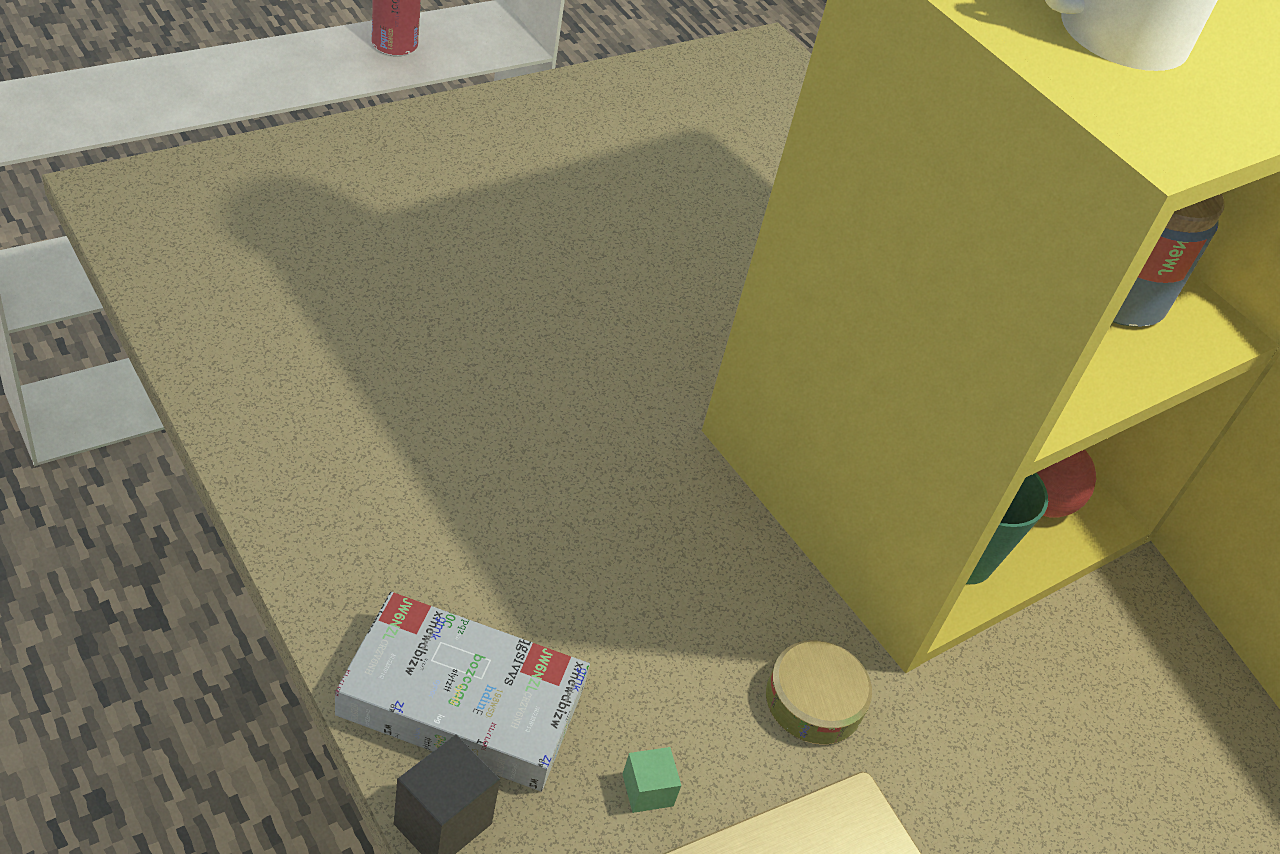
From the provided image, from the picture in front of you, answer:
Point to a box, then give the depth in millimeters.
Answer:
(462, 688), 1126 millimeters

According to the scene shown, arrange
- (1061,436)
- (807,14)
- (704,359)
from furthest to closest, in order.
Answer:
(807,14)
(704,359)
(1061,436)

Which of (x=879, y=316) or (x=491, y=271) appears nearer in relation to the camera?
(x=879, y=316)

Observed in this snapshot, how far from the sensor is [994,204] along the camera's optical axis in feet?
3.232

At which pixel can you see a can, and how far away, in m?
(818, 692), 1.182 m

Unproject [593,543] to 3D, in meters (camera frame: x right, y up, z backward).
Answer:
(-0.042, -0.105, -1.292)

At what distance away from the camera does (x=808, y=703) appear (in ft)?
3.848

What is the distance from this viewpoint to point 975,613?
128.8 centimetres

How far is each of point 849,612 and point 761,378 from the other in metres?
0.225

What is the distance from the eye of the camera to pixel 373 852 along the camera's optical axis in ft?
5.977

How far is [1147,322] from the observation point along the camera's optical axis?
1179mm

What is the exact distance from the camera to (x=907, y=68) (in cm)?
101.3

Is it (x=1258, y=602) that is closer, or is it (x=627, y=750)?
(x=627, y=750)

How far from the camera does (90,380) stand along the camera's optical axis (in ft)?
7.417

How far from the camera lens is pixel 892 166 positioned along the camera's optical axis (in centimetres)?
105.8

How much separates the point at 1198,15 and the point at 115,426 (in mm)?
1751

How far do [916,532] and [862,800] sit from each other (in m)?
0.220

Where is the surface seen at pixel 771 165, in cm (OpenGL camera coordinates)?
(15.9, 31.5, -172.3)

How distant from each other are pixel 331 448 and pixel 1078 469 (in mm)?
694
